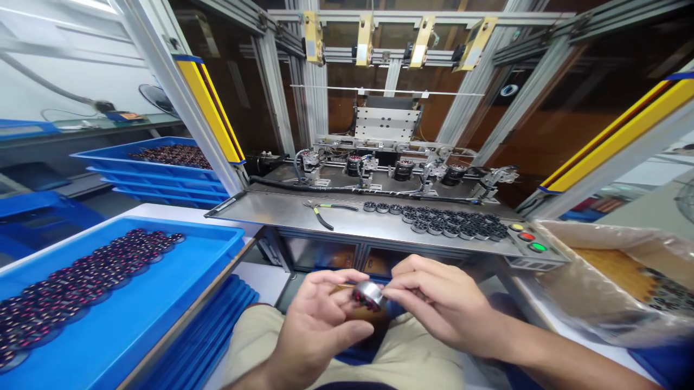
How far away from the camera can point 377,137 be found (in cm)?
74.4

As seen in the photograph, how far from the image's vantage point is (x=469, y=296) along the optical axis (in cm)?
13.7

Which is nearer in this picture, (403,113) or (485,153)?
(403,113)

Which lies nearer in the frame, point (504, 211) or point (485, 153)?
point (504, 211)

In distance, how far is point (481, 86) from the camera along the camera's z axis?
88.5 cm

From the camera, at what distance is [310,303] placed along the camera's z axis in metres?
0.182

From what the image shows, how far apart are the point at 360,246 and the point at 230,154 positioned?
61.3 cm

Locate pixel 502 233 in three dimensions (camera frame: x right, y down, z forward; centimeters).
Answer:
(37.5, 12.2, 41.7)

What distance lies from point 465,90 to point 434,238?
1142 mm

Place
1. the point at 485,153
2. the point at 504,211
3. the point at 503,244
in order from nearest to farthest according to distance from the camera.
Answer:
the point at 503,244 < the point at 504,211 < the point at 485,153

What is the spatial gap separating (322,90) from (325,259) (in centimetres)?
141.4

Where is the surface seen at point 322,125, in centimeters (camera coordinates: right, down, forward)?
(-19.7, -66.1, 118.9)

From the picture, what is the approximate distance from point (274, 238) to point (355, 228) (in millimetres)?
438

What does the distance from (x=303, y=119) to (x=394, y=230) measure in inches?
45.96

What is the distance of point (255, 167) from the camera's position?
69.2 cm

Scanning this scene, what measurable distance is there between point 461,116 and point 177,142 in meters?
1.616

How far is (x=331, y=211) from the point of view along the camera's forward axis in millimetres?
476

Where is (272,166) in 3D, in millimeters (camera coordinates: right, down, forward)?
(-320, -164, 699)

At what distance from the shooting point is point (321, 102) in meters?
1.084

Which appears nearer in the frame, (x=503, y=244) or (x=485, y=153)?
(x=503, y=244)

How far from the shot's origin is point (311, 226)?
1.360 ft

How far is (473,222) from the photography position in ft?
1.455

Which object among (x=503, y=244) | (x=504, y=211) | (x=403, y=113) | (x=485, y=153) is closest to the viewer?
(x=503, y=244)
